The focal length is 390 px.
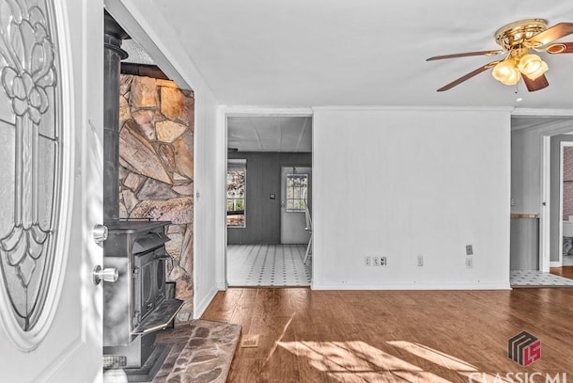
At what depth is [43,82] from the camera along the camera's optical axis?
96 cm

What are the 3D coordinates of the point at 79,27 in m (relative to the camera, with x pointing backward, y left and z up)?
(-1.14, 0.61, 0.48)

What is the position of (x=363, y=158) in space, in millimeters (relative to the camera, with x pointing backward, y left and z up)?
(-5017, -998, 424)

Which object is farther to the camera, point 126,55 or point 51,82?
point 126,55

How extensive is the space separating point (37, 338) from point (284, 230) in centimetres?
868

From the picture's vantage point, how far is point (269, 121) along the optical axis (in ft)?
19.6

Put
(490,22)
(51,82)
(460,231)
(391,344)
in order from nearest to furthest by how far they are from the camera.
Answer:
(51,82)
(490,22)
(391,344)
(460,231)

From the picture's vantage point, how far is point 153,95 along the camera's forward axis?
3362 mm

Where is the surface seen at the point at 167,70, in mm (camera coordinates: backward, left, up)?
(-2907, 890, 908)

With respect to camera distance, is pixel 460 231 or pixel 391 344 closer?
pixel 391 344

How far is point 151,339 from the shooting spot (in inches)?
103

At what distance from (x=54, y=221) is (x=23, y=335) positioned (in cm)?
29

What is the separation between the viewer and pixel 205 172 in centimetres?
412

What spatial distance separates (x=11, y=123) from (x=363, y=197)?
14.7ft

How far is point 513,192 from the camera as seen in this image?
652 centimetres

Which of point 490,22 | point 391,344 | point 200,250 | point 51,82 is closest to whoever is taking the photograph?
point 51,82

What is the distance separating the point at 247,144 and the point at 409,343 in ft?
19.7

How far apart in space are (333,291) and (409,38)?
3.16 meters

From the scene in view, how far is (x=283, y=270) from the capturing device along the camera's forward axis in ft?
20.5

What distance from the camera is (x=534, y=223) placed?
6328mm

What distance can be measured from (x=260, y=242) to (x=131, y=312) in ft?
24.1

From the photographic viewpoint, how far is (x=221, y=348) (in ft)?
9.46
